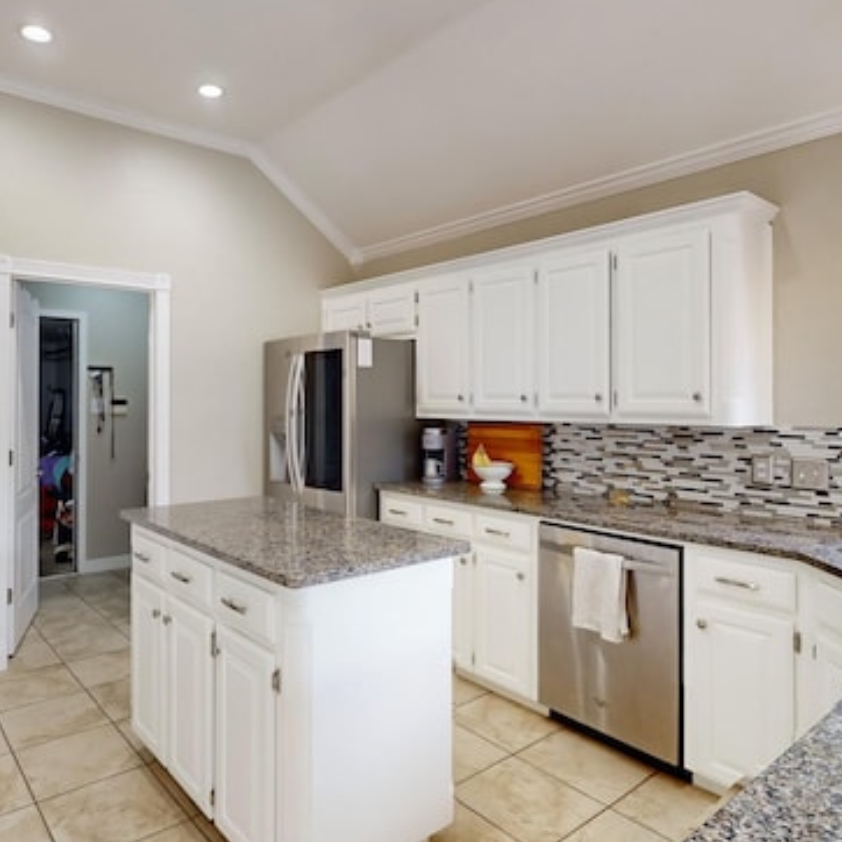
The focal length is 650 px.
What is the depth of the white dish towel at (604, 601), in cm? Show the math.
Endpoints: (601, 551), (601, 639)
Real size: about 35.3 cm
Size in pixels = 639 - 551 = 88 px
Depth = focal length * real size / size in pixels = 650 * 35.3 / 88 = 260.7 cm
